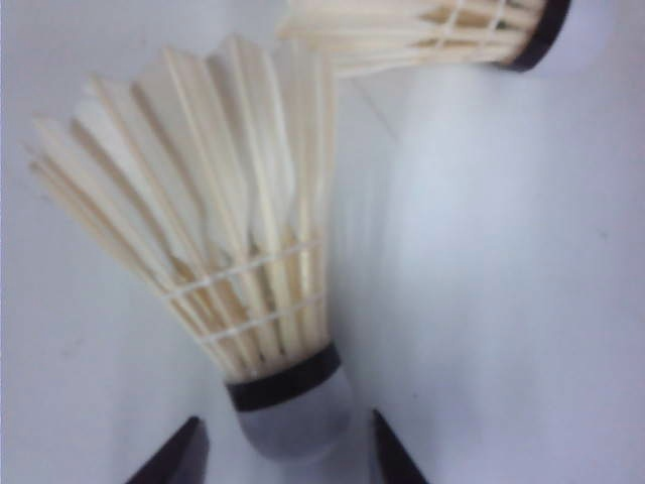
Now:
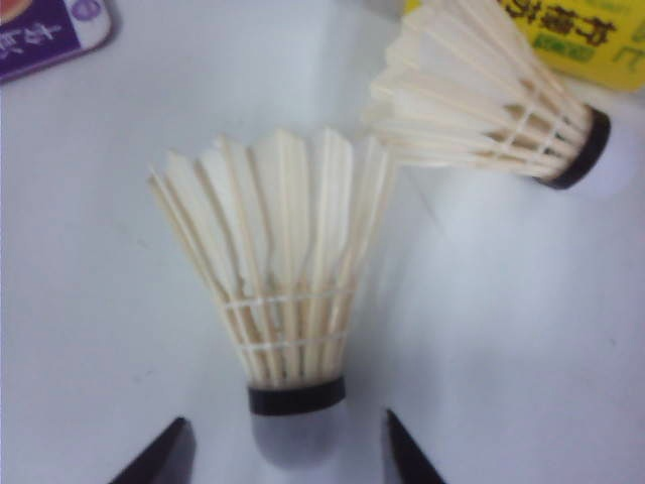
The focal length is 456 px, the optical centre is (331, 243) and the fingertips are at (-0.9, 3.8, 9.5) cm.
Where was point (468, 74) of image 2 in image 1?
out of view
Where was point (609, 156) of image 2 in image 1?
[576, 18]
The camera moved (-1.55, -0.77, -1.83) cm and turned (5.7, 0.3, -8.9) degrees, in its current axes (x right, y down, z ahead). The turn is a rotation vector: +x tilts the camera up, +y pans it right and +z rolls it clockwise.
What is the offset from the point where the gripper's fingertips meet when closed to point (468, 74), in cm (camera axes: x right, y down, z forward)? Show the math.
In image 1: out of view, so can't triangulate
Estimated depth ~ 11.2 cm
Right of the camera = (x - centre x) * depth / focal length = (468 - 331) * 11.2 / 456 = 3.4 cm
Down from the camera = (y - centre y) * depth / focal length = (74 - 243) * 11.2 / 456 = -4.2 cm
Offset = (right, down, depth) - fingertips = (3.4, -4.2, 11.2) - (-0.9, 3.8, 9.5) = (4.3, -8.0, 1.7) cm
If I closed now, would that point be between the fingertips? no
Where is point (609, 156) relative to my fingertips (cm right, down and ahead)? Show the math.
In image 1: (576, 18)
Lens distortion: small
Without the rotation = (576, 18) rotated by (-5.7, -0.3, 8.9) degrees = (591, 110)
Parallax in y = 110 - 156 = -46 px
Pixels from centre = 110 - 243 = -133 px
Depth = (focal length * move down - pixels from centre * move ahead) / parallax = (456 * (-0.77) - (-133) * (-1.83)) / (-46) = (-351.12 - 243.39) / (-46) = -594.51 / (-46) = 12.9 cm
Right of the camera = (x - centre x) * depth / focal length = (609 - 331) * 12.9 / 456 = 7.9 cm
Down from the camera = (y - centre y) * depth / focal length = (156 - 243) * 12.9 / 456 = -2.5 cm
Offset = (right, down, depth) - fingertips = (7.9, -2.5, 12.9) - (-0.9, 3.8, 9.5) = (8.8, -6.3, 3.4) cm
If I closed now, would that point be between the fingertips? no
